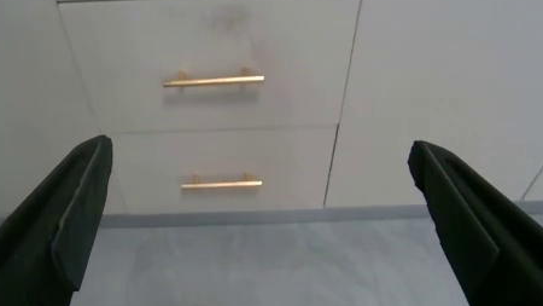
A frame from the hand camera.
Query: Along the viewing direction, how far away is pixel [485, 131]?
A. 1498mm
B. 699mm
Result: B
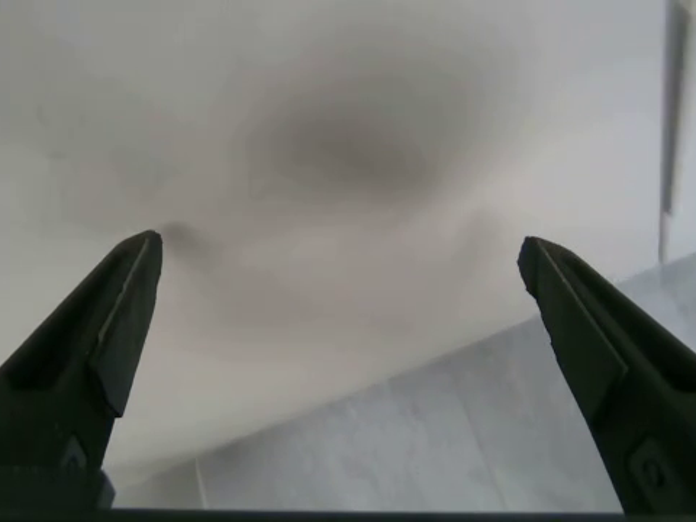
Query: Along the viewing direction, how far away is pixel [587, 496]?
A. 578mm
B. 2794mm
C. 1271mm
Result: A
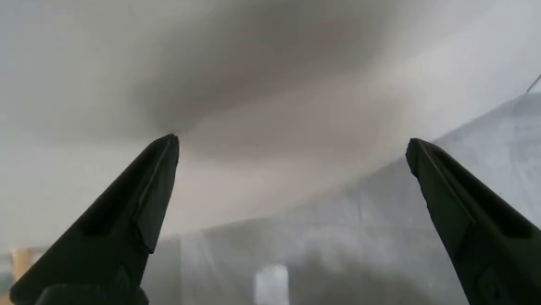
Query: Along the viewing direction, how far away is pixel [435, 292]?
A. 562mm
B. 1731mm
C. 986mm
D. 3036mm
Result: A
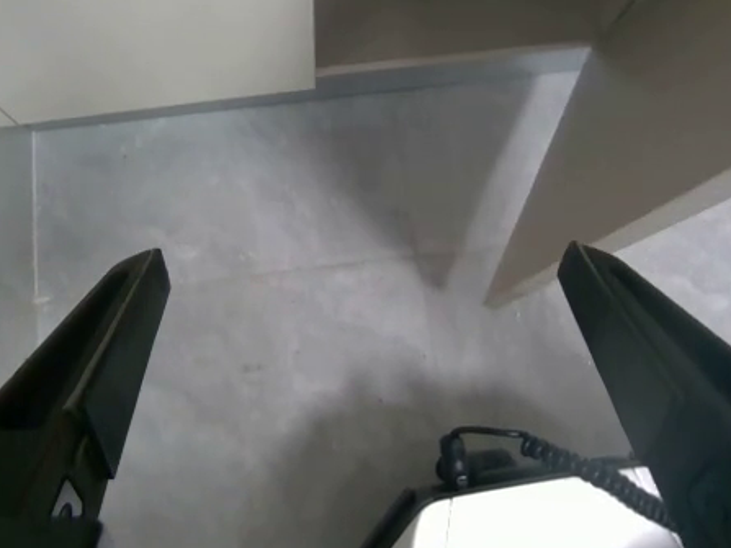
Query: Along the viewing direction, how far away is pixel [391, 498]?
A. 2200mm
B. 1507mm
C. 706mm
D. 1032mm
Result: C
